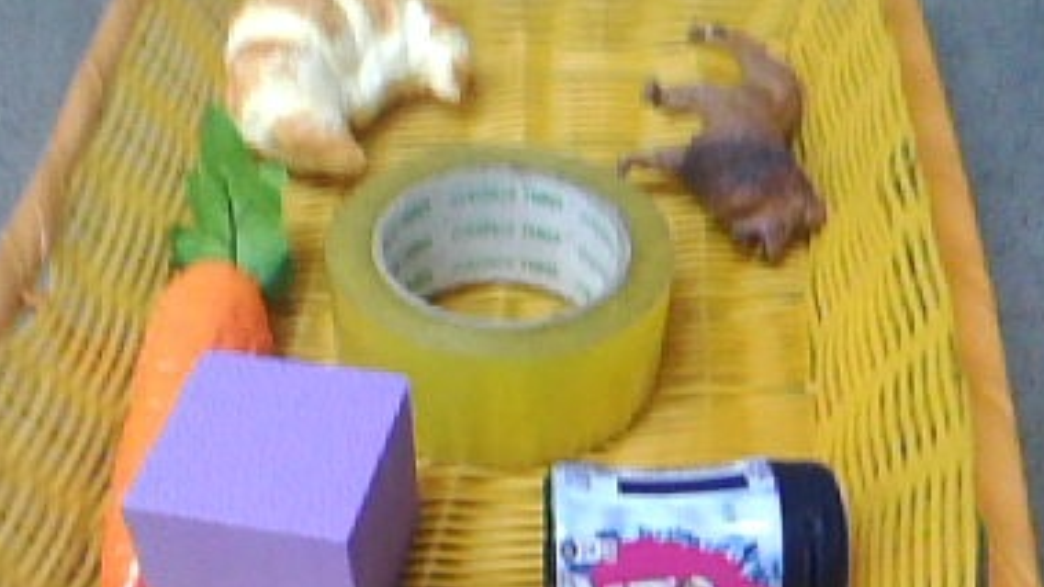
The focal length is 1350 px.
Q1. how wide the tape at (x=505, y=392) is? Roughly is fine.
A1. 0.10m wide.

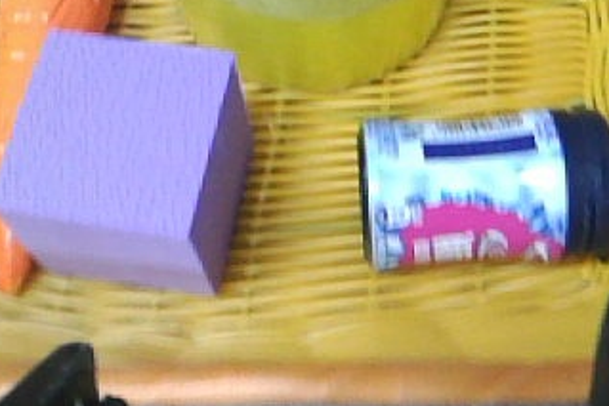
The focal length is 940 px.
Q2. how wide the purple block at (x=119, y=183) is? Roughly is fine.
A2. 0.08m wide.

